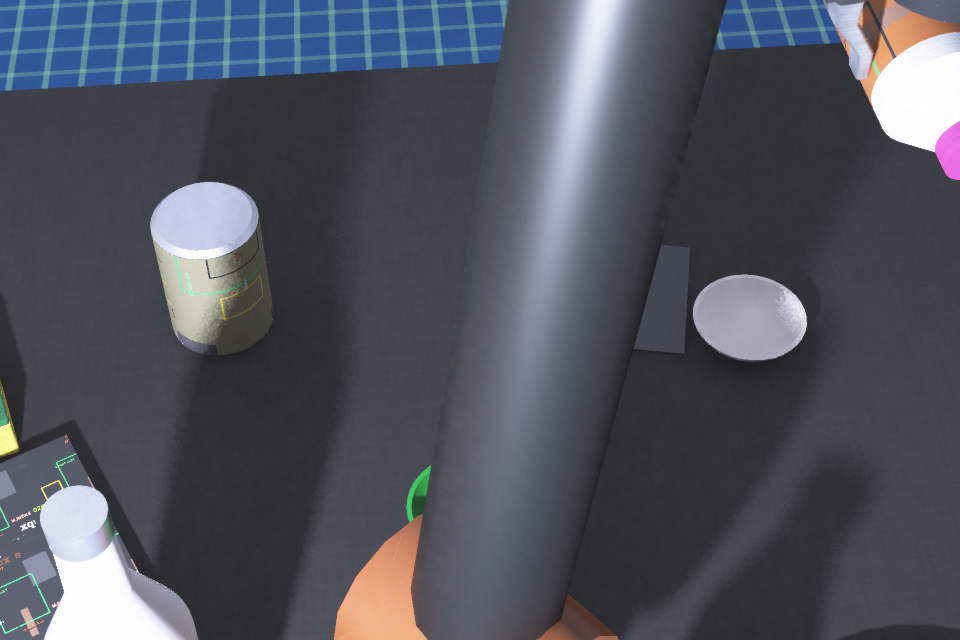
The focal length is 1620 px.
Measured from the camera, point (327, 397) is 1149 mm away.
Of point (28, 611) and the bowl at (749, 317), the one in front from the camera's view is point (28, 611).
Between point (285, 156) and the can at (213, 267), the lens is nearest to the can at (213, 267).
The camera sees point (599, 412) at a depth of 673 mm.
